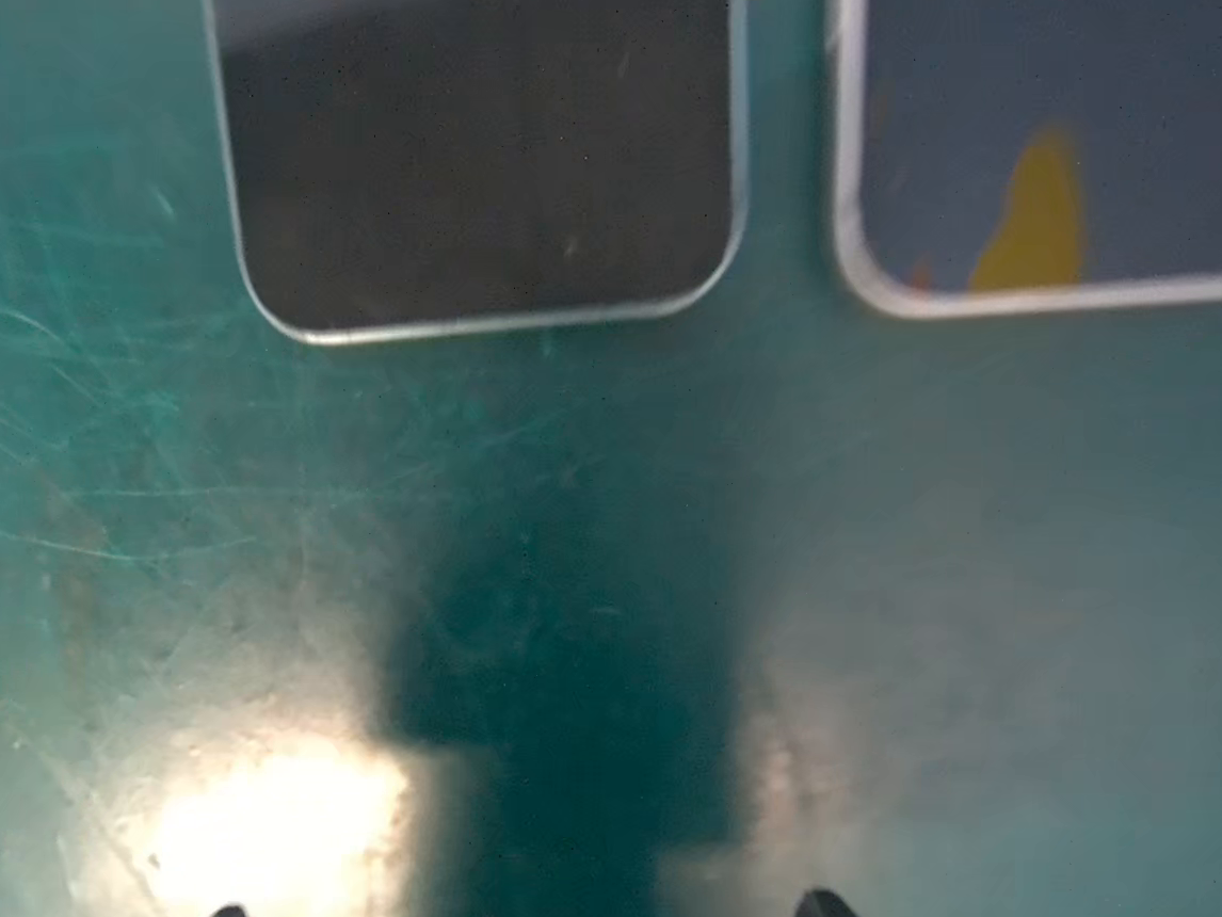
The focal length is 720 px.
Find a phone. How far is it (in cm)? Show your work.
Location: (485, 103)
Endpoints: (224, 142), (744, 139)
Size in the image = sqrt((744 - 224)^2 + (142 - 139)^2) = 520 px
True size: about 7.3 cm
Depth = focal length * true size / size in the image = 720 * 7.3 / 520 = 10.1 cm
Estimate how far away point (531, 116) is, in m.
0.098
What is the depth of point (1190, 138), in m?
0.094
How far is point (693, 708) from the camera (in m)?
0.115
